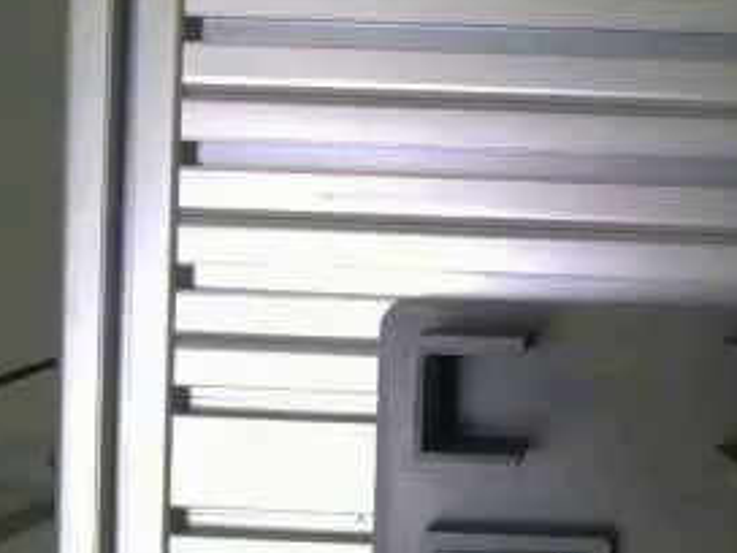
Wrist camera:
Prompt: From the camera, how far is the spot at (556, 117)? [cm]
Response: approx. 33.8 cm

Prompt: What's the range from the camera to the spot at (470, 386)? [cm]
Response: approx. 33.6 cm

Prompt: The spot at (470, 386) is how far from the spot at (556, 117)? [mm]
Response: approx. 89 mm

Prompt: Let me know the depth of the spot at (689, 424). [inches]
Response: approx. 12.7 in

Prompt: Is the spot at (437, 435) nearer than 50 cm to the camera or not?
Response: yes

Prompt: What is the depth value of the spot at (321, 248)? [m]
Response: approx. 0.352 m

